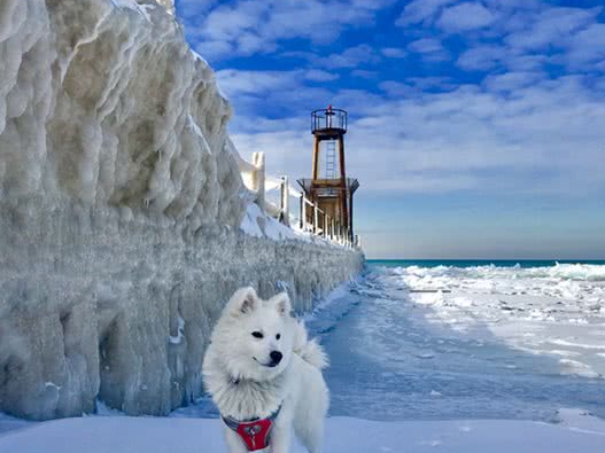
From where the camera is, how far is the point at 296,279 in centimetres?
1733

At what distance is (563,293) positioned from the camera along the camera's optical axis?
2945 centimetres

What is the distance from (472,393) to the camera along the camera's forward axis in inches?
299

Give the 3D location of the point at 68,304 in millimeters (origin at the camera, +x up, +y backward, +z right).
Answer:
(-745, -4909, -2233)

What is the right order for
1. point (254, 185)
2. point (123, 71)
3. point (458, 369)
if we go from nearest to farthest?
1. point (123, 71)
2. point (458, 369)
3. point (254, 185)

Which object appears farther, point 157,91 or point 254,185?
point 254,185

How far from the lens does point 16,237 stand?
4.30 m

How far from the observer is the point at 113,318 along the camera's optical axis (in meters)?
5.77

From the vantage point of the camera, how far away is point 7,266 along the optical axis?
418 cm

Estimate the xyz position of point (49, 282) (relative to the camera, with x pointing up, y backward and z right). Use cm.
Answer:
(-51, -465, -228)

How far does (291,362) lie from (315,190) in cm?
3781

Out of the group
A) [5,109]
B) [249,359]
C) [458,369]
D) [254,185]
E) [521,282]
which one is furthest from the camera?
[521,282]

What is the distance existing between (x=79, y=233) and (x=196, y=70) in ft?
12.6

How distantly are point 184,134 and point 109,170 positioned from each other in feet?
6.67

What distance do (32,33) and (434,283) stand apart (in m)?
33.9

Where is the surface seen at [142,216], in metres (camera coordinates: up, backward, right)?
(0.13, -6.42, -1.99)

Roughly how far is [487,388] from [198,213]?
17.3 ft

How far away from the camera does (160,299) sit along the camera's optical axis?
22.4 feet

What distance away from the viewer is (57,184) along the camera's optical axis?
4.89 metres

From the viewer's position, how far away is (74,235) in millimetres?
5013

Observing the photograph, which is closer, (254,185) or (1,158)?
(1,158)

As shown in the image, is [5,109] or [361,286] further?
[361,286]

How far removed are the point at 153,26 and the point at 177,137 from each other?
1560 millimetres
